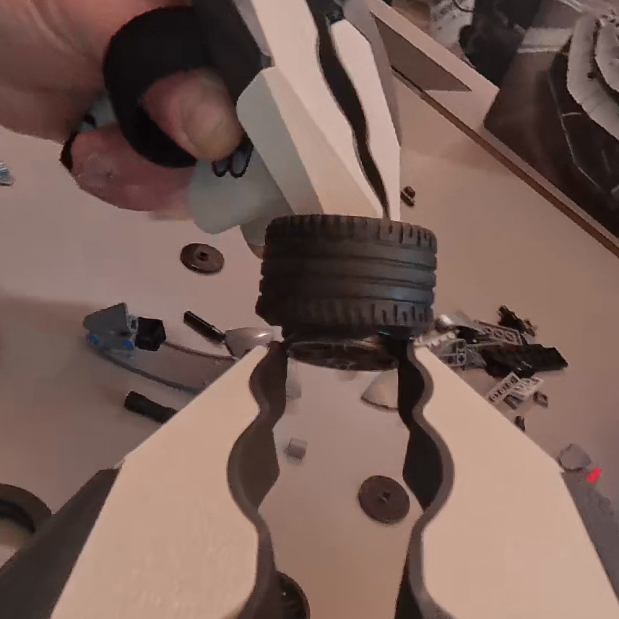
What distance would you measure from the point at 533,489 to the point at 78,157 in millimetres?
189

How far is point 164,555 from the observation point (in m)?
0.074

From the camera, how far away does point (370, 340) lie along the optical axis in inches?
5.23

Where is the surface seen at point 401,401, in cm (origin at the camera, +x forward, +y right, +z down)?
(12.8, 2.1, 2.2)

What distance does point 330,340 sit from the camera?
133 millimetres

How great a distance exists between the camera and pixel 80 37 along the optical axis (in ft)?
0.626

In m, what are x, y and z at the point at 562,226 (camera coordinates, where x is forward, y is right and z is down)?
(0.527, 0.227, -0.066)

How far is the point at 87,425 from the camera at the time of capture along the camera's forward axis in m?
0.237

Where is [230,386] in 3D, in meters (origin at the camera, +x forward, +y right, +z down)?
(0.113, -0.015, 0.017)

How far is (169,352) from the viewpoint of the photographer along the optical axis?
275mm

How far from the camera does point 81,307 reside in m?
0.286

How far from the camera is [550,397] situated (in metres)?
0.337

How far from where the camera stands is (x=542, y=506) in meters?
0.081
